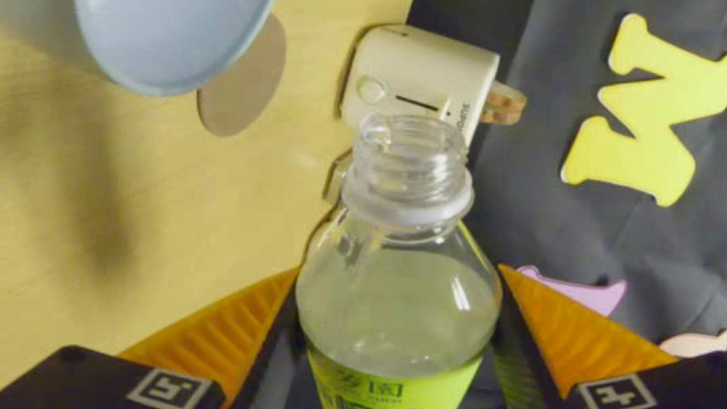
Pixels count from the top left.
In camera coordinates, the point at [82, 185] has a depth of nineteen centimetres.
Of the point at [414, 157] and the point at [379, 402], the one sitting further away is the point at [379, 402].
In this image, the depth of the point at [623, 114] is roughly sixty-three centimetres.
